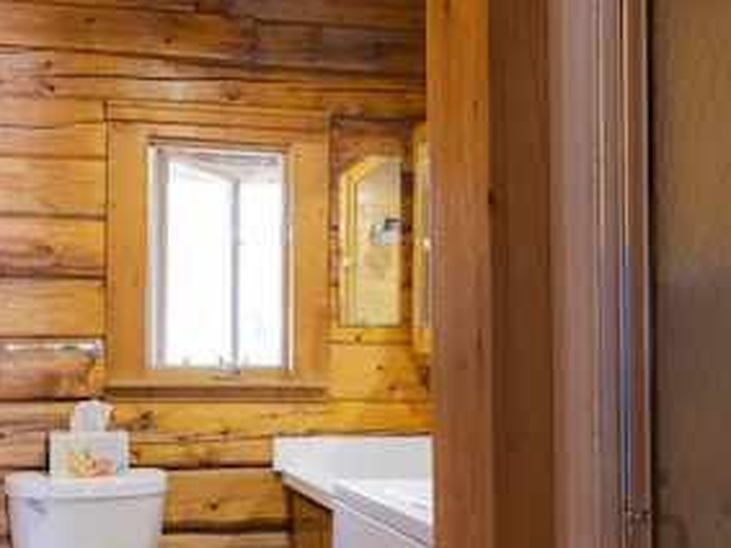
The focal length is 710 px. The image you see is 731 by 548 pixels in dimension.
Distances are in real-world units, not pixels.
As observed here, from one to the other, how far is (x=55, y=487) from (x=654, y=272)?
1676 millimetres

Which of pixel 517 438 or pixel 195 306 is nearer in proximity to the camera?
pixel 517 438

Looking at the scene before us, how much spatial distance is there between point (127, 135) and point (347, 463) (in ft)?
4.28

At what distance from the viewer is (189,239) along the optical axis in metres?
2.37

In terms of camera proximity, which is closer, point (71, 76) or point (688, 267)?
point (688, 267)

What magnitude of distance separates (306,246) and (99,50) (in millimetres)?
927

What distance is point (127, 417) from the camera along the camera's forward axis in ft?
7.01

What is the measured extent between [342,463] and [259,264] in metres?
0.73

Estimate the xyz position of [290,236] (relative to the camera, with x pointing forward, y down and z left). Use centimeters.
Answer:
(243, -12, 27)

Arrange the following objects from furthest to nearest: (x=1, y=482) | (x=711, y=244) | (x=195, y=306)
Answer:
1. (x=195, y=306)
2. (x=1, y=482)
3. (x=711, y=244)

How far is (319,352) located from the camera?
2.41 meters

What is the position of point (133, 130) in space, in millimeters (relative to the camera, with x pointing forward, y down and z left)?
(2240, -463, 759)

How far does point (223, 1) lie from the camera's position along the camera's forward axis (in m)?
2.34

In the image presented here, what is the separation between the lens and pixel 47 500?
183 cm

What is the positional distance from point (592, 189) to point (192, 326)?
1.73 meters

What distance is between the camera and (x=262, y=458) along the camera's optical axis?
230 cm

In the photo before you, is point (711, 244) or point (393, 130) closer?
point (711, 244)

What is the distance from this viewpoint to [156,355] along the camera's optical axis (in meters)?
2.25

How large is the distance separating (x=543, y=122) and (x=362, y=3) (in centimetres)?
194

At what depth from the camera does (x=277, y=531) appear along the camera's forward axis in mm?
2294

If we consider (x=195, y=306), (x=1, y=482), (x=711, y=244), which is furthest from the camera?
(x=195, y=306)

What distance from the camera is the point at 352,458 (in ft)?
7.90

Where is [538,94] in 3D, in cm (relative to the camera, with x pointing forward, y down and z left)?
(85, -19, -17)
